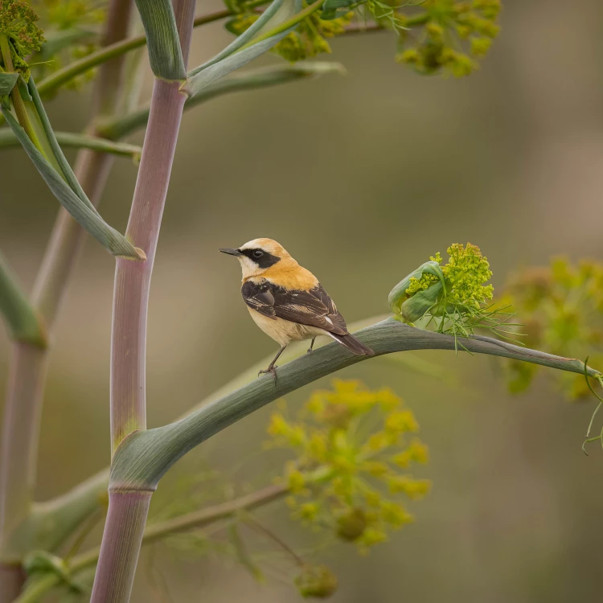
Operator: Which is at a greater distance from the camera, the purple tinted stalk at (140, 272) or the yellow flower cluster at (352, 461)?
Robot: yellow flower cluster
Operator: What's the grasp width for the small bird perched (meters)?
Robot: 0.058
Operator: Measure the width of the yellow flower cluster at (352, 461) from the image. (Unit: meters)
Robot: 0.115
Operator: Any idea how wide the purple tinted stalk at (140, 272) is (meters)?
Robot: 0.022
Operator: how far away is the small bird perched from the camera in this shot
(Unit: meters)
Robot: 0.854
